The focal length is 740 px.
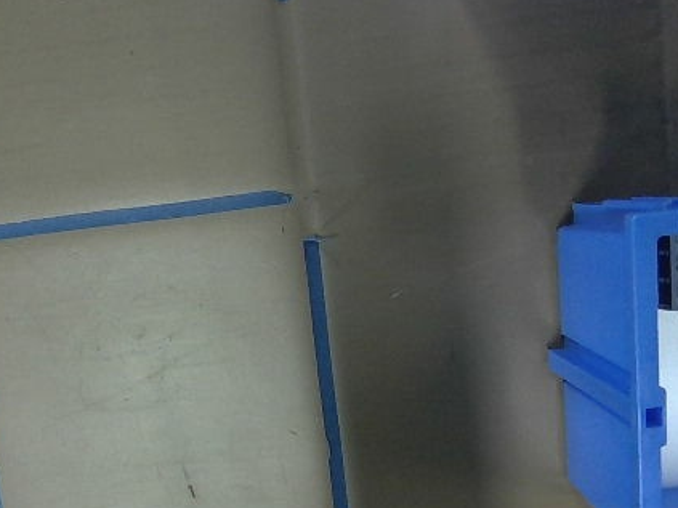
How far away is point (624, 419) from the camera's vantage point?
15.87 inches

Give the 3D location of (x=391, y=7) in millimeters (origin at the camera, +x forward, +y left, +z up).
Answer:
(476, -32, 153)

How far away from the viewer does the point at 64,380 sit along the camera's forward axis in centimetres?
48.5

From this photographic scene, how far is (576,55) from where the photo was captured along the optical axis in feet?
1.590

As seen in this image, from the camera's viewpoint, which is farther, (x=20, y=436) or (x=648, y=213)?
(x=20, y=436)

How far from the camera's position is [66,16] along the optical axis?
0.464 m

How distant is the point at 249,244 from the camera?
0.483m

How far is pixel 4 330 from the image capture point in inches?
18.87

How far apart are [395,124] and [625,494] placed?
0.257m

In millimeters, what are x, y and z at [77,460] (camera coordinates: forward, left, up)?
(490, 178, -141)

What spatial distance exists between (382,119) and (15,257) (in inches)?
10.03

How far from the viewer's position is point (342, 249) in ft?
1.599

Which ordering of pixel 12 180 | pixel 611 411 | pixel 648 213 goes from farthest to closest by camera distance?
pixel 12 180
pixel 611 411
pixel 648 213

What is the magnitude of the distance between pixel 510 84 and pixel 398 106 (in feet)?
0.236

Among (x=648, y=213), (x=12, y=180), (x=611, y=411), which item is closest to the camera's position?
(x=648, y=213)

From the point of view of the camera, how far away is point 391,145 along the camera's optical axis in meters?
0.483

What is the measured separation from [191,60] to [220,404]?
0.739 feet

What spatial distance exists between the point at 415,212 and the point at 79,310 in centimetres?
23.1

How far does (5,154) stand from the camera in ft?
1.540

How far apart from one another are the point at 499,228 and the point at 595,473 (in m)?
0.164

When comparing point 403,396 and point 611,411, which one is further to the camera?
point 403,396

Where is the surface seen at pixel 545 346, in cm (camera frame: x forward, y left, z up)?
(50.1, -13.7, -6.2)

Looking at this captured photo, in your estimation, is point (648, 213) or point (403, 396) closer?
point (648, 213)
